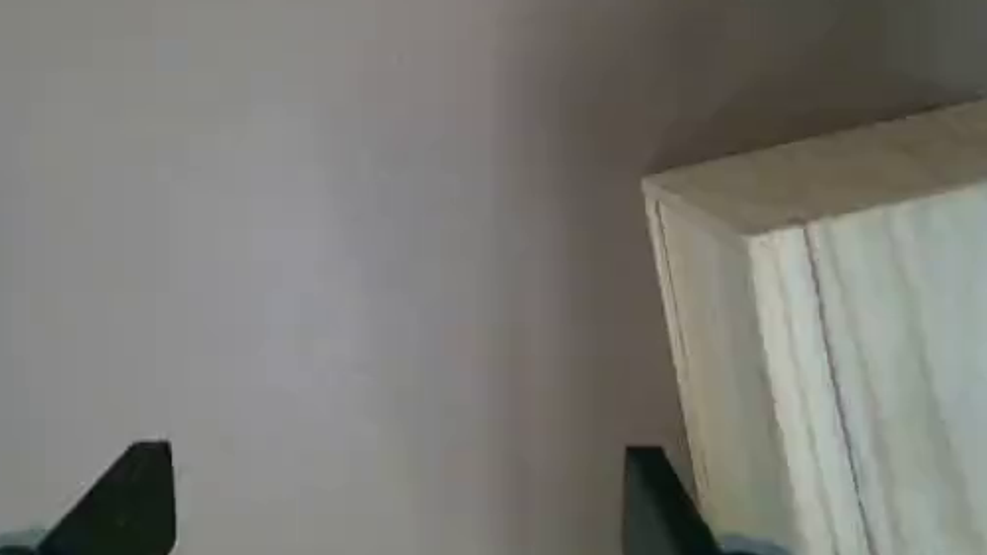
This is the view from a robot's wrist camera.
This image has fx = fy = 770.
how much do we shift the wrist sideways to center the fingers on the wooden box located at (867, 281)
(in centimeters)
20.4cm right.

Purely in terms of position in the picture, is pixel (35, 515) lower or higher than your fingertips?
Lower.

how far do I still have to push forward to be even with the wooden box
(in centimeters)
~20.6cm.

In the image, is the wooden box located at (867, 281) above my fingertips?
Yes.

